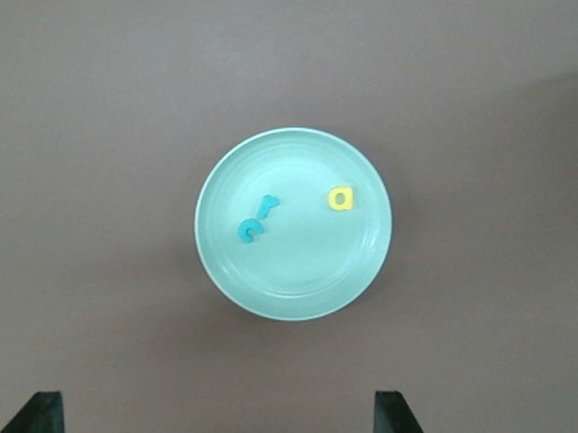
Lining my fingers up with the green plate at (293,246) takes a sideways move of 5.1 cm to the right.
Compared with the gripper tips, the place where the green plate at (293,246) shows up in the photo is higher.
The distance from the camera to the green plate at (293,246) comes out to 55.2 cm.
